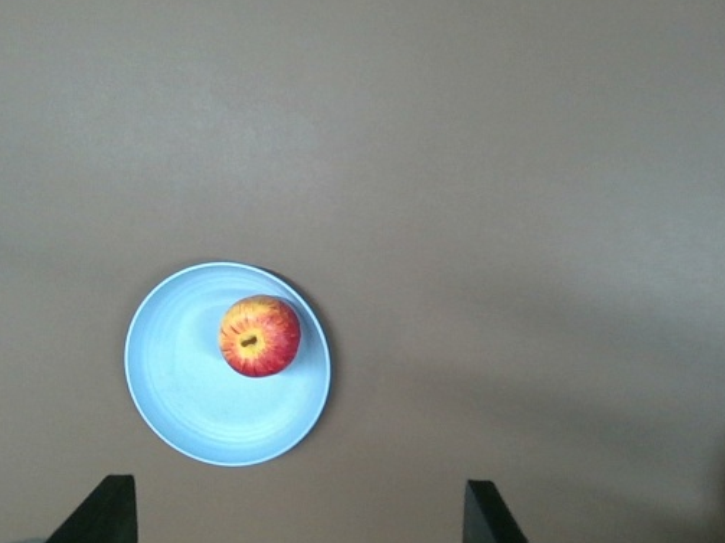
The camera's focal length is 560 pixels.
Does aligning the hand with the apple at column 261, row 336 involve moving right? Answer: no
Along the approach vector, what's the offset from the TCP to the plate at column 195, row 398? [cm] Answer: That'd be 39.1 cm.
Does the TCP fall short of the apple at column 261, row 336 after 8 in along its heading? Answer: yes
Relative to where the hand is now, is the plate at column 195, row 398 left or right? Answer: For the plate at column 195, row 398, it's left.
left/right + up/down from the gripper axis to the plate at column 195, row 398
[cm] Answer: Move 13.2 cm to the left and 7.0 cm down.
